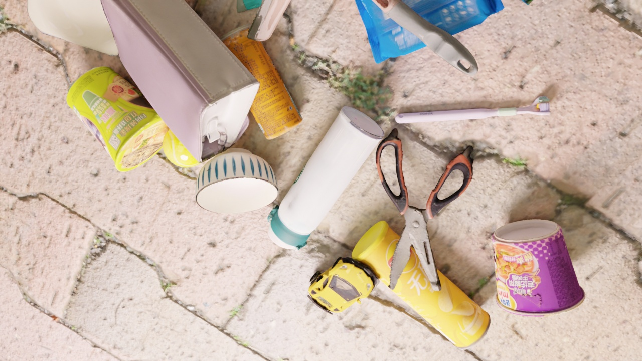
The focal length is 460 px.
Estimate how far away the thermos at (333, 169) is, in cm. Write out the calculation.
Edges: (366, 116), (278, 245)
True span across the line of sight ≈ 22.1 cm
Span in pixels = √((366 − 278)² + (245 − 116)²) = 156 px
Depth = focal length × true span / span in pixels = 460 × 22.1 / 156 = 65.2 cm
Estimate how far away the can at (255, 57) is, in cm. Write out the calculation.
Edges: (231, 30), (285, 133)
True span across the line of sight ≈ 15.5 cm
Span in pixels = √((285 − 231)² + (133 − 30)²) = 116 px
Depth = focal length × true span / span in pixels = 460 × 15.5 / 116 = 61.5 cm
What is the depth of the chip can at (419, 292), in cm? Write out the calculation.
Edges: (363, 234), (480, 339)
True span across the line of sight ≈ 22.9 cm
Span in pixels = √((480 − 363)² + (339 − 234)²) = 157 px
Depth = focal length × true span / span in pixels = 460 × 22.9 / 157 = 67.1 cm
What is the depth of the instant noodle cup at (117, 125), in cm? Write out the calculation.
Edges: (85, 72), (150, 158)
True span across the line of sight ≈ 15.4 cm
Span in pixels = √((150 − 85)² + (158 − 72)²) = 108 px
Depth = focal length × true span / span in pixels = 460 × 15.4 / 108 = 65.6 cm
